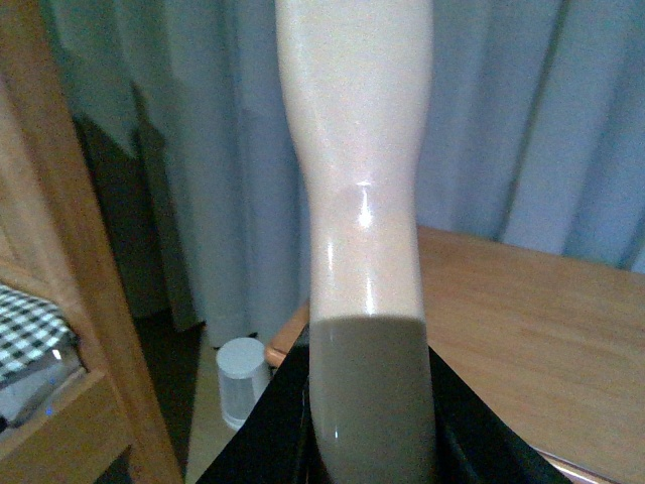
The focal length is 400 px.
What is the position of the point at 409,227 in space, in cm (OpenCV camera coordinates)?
(1.8, -0.4, 8.1)

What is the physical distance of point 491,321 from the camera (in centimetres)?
52.2

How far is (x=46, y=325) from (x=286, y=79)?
493 mm

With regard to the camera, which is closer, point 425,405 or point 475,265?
point 425,405

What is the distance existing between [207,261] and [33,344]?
440 mm

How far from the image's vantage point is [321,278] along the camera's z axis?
0.078 metres

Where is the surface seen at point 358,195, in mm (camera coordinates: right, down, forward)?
(7, -10, 80)

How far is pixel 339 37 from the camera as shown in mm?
87

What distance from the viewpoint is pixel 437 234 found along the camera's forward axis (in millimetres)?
723

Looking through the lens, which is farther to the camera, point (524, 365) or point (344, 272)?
point (524, 365)

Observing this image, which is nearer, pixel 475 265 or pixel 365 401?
pixel 365 401

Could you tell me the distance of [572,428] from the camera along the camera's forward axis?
0.392 metres

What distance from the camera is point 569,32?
52.5 centimetres

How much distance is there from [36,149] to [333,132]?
38.1cm

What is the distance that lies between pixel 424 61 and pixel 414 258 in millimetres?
47

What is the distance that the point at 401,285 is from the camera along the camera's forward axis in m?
0.075

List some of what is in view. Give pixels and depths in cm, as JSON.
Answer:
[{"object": "pale handle", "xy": [358, 151], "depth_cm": 8.2}]

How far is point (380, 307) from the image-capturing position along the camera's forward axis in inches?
2.84
